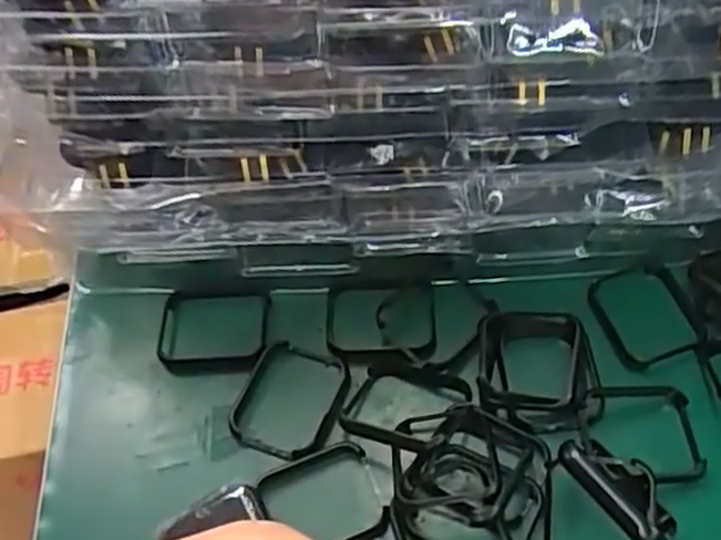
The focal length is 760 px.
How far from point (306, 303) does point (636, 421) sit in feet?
0.470

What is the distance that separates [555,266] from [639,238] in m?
0.036

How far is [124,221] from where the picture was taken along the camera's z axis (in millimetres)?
298

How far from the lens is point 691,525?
252 mm

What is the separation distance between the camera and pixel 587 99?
25.0cm

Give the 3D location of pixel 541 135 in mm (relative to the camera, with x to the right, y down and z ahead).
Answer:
(64, -47, 263)

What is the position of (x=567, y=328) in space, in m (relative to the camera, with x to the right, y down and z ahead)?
(0.082, 0.023, 0.293)

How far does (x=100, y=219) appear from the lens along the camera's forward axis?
0.989ft

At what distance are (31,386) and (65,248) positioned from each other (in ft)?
1.415

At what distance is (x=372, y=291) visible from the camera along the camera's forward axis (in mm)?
324

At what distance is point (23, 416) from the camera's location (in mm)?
701

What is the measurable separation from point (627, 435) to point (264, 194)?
165 millimetres

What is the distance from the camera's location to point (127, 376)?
0.334m

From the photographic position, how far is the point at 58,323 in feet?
2.453

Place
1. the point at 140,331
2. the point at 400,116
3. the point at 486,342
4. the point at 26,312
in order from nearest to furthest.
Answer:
the point at 400,116
the point at 486,342
the point at 140,331
the point at 26,312

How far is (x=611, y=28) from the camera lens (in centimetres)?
24.1

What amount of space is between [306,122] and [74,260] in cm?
13.2

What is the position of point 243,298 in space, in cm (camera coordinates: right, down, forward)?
(-4.9, 1.3, 33.0)

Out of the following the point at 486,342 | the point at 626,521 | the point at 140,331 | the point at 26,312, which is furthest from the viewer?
the point at 26,312

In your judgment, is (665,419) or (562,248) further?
(562,248)

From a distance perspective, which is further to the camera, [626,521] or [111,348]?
[111,348]

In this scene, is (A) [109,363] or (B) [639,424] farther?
(A) [109,363]
